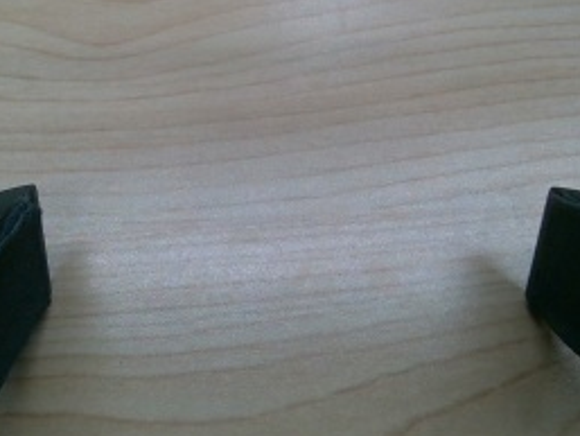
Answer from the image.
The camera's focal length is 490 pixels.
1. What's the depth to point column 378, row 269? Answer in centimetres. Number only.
10.2
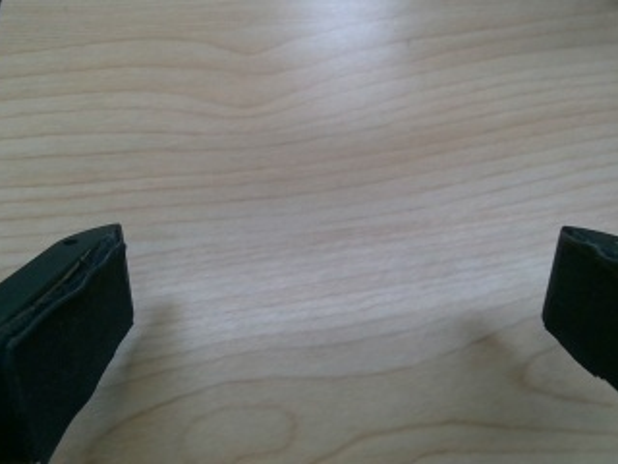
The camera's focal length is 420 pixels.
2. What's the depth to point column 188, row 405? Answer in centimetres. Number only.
9.6
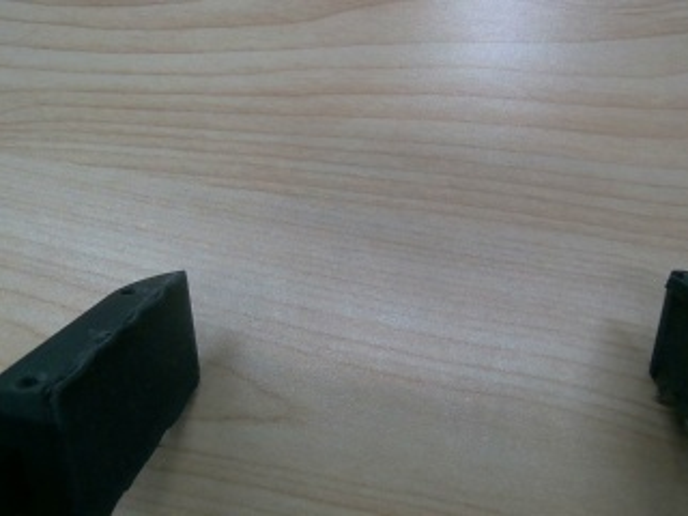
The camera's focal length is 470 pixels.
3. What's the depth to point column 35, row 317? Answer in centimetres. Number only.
10.9
